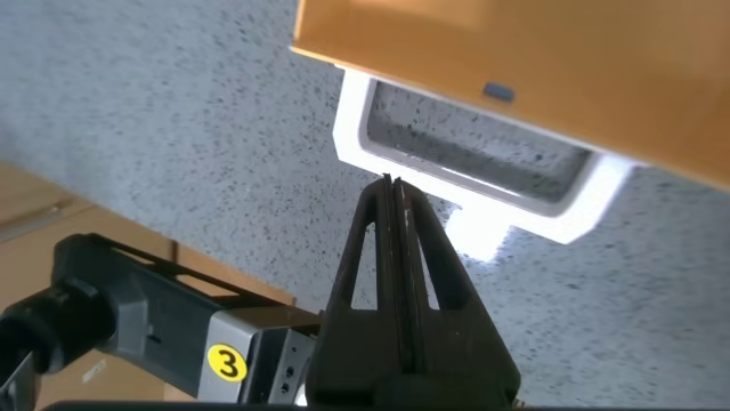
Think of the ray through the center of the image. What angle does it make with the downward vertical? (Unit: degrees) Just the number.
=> 28
